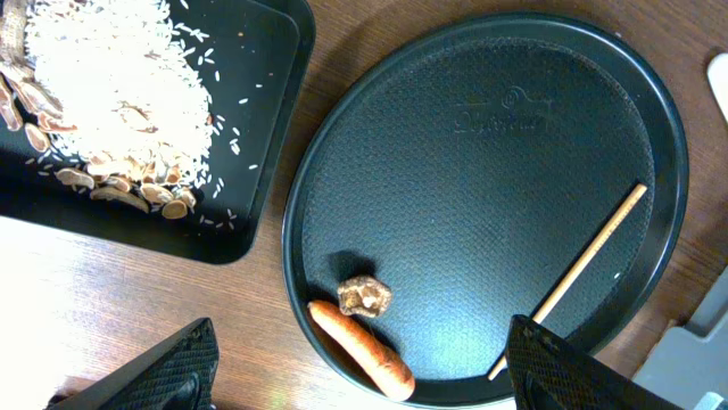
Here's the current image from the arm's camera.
Which way must you shift to be aligned with the carrot: left or right? Tell me briefly. I'm going with right.
In this picture, the round tray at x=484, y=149 is left of the gripper or right? Tell me briefly. Pretty sure it's right.
Forward gap along the tool axis between gripper tips and the round tray? Tell me briefly. The round tray is 22.5 cm ahead.
Please report the up or down distance, in the wrist camera image, between the gripper's pointing line and the carrot. Tell me briefly. Moving 19.4 cm down aligns it.
Does the TCP fall short of the carrot after 8.8 cm along its heading? Return a boolean. True
